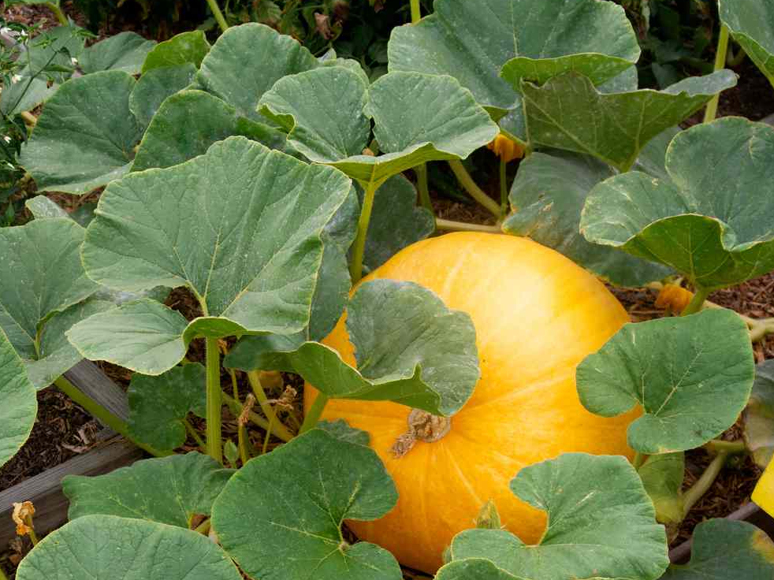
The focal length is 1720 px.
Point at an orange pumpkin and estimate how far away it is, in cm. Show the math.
Position in the image: (505, 397)
Endpoints: (415, 567), (548, 248)
Size in the image = √((548 − 415)² + (567 − 248)²) = 346 px
Actual size ≈ 38.0 cm
Distance from the camera = focal length × actual size / size in the image = 1720 × 38.0 / 346 = 188.9 cm
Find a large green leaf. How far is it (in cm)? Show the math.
Position in the image: (210, 250)
Endpoints: (70, 332), (344, 176)
Size in the image = √((344 − 70)² + (332 − 176)²) = 315 px
Actual size ≈ 31.9 cm
Distance from the camera = focal length × actual size / size in the image = 1720 × 31.9 / 315 = 174.2 cm
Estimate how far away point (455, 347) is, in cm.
175.7
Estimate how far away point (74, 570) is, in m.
1.603
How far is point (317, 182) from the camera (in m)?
1.722
